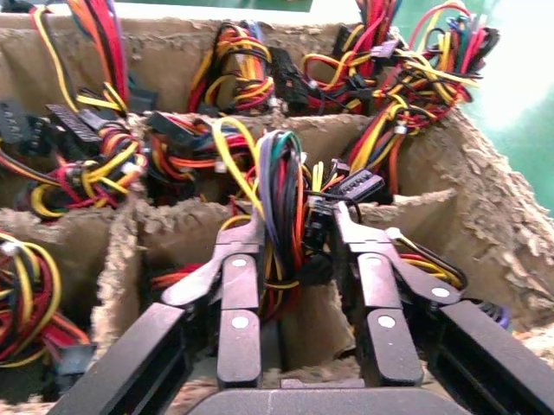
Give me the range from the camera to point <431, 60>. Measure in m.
0.221 metres.
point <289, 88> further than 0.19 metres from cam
Yes.
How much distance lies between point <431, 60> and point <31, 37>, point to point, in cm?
26.6 centimetres.
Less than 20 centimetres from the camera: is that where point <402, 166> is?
No.
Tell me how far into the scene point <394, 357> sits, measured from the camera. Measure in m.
0.076 metres.
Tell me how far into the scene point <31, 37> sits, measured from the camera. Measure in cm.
26.0 centimetres.
